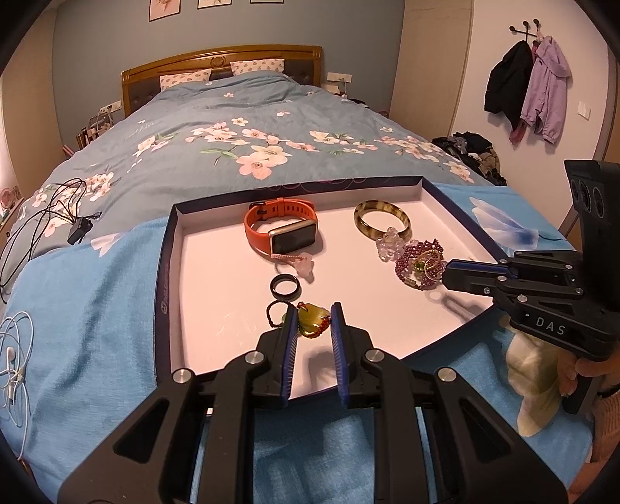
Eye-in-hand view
When you look at this photo, can you tell me which of the two, the surface at (462, 266) or the surface at (361, 160), is positioned farther away from the camera that took it? Looks like the surface at (361, 160).
Of the surface at (465, 96) and the surface at (207, 122), which is a longer way from the camera? The surface at (465, 96).
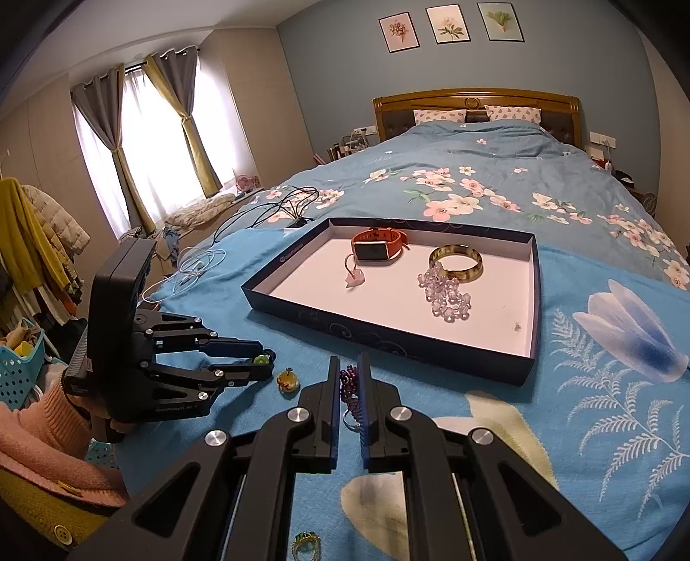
When you look at this photo, can you tell me which of the two, the surface at (139, 263) or the surface at (426, 368), is positioned farther away from the camera that took it? Looks like the surface at (426, 368).
Of the surface at (277, 240) and the surface at (293, 111), which is a longer way from the camera? The surface at (293, 111).
